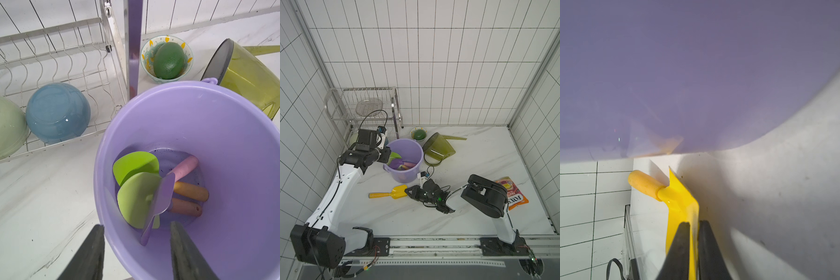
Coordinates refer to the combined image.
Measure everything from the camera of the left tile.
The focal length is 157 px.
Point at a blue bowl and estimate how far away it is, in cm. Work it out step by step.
Location: (57, 114)
Edges: (49, 84), (66, 140)
Size in the image = √((66 − 49)² + (140 − 84)²) = 59 px
Physical size ≈ 9.7 cm
Depth = focal length × physical size ÷ size in the image = 157 × 9.7 ÷ 59 = 25.8 cm
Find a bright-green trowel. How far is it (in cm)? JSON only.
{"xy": [134, 164], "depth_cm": 22.4}
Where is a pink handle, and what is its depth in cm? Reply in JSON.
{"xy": [185, 165], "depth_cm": 28.6}
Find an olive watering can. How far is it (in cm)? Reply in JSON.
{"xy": [251, 80], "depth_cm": 28.2}
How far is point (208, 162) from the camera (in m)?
0.284
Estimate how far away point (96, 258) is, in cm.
6.4
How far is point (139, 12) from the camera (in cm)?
11.7
